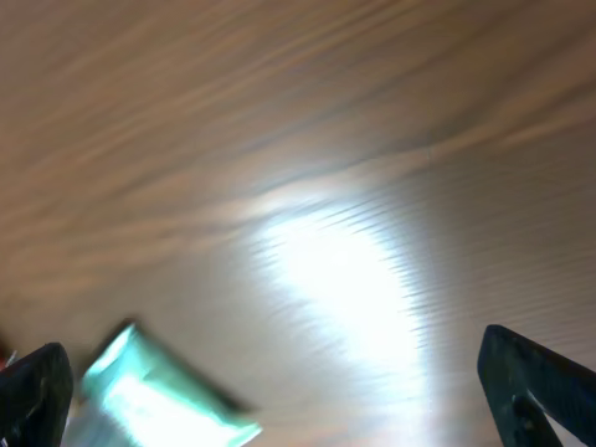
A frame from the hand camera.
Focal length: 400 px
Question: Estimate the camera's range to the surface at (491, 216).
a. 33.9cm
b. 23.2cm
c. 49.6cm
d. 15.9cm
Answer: b

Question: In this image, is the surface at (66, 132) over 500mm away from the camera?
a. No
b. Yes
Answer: a

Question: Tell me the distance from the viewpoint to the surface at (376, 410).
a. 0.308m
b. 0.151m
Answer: a

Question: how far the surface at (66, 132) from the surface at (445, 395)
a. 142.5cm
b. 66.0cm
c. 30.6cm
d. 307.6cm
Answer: c

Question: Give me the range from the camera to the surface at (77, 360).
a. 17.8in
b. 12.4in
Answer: b

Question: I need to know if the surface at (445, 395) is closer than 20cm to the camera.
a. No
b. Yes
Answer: a

